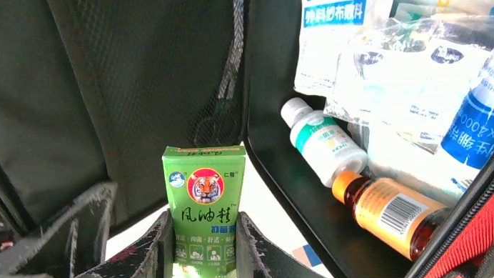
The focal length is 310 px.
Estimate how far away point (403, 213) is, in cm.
20.5
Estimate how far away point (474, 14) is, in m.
0.164
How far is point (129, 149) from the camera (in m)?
0.258
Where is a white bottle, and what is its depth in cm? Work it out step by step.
Pixel: (333, 155)
Endpoints: (303, 156), (336, 124)
Size in pixels = sqrt((336 - 303)^2 + (156 - 124)^2) = 46 px
True size ≈ 4.0 cm
Depth = focal length * true size / size in pixels = 310 * 4.0 / 46 = 27.0 cm
